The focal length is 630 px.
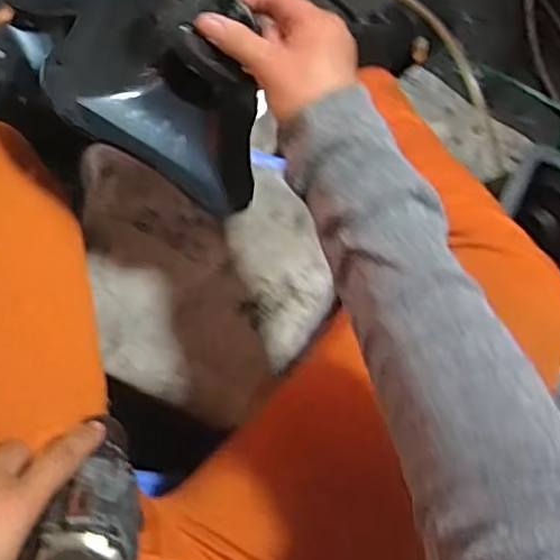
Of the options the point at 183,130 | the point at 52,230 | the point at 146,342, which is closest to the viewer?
the point at 183,130

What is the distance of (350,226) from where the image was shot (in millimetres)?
393

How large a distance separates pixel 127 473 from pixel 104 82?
258mm

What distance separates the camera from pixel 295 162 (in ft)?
1.338

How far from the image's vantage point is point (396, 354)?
1.287 ft

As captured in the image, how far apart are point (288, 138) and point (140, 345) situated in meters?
0.260

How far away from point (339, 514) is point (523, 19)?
0.754m

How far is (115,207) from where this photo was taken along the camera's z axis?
563 mm

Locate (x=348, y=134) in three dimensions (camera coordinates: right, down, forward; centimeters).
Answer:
(4.0, -9.1, 39.3)

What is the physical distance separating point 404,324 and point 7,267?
0.952 feet

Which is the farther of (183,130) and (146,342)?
(146,342)

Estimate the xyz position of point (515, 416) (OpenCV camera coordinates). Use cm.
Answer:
(11.0, 6.1, 37.1)

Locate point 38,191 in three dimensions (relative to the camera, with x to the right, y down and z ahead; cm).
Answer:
(-19.4, -7.0, 47.7)

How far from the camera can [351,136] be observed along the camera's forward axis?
39.3 centimetres

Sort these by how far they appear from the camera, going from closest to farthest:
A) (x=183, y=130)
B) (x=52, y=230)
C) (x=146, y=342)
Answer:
(x=183, y=130), (x=52, y=230), (x=146, y=342)

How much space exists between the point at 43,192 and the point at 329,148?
0.238 m

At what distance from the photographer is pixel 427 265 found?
15.08 inches

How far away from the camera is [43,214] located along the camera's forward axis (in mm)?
480

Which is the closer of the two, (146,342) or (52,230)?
(52,230)

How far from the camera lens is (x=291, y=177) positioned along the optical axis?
0.417m

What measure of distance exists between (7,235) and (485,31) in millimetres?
753

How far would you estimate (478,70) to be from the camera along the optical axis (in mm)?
918
